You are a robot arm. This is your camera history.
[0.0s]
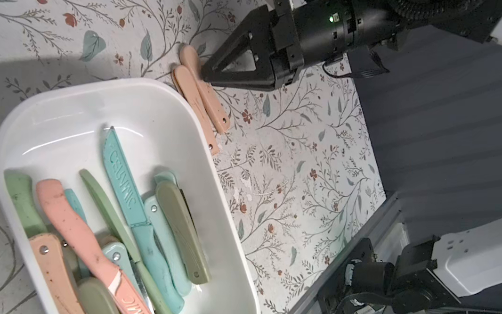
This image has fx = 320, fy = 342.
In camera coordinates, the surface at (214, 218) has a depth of 11.6in.
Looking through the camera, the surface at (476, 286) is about 16.8in away.
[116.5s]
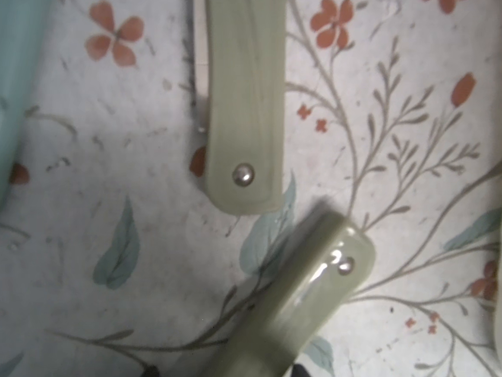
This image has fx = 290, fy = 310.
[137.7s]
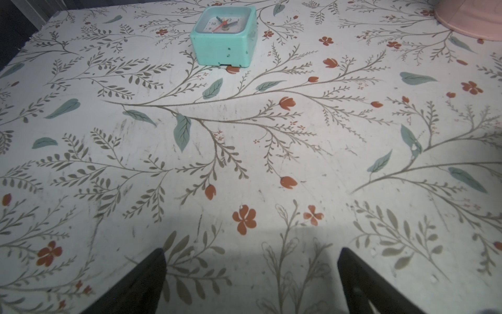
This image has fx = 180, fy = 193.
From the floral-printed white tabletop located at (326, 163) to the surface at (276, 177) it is 1.6in.
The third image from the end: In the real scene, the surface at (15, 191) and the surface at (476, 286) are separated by 20.2in, point to point.
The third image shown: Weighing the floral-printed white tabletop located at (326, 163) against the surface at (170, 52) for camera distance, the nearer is the floral-printed white tabletop located at (326, 163).
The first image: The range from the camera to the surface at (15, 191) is 7.8in.
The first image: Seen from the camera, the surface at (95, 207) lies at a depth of 9.9in.
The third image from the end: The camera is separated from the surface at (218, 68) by 14.7in.
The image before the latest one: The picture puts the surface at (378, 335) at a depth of 4.2in.
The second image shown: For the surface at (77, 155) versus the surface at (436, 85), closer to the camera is the surface at (77, 155).
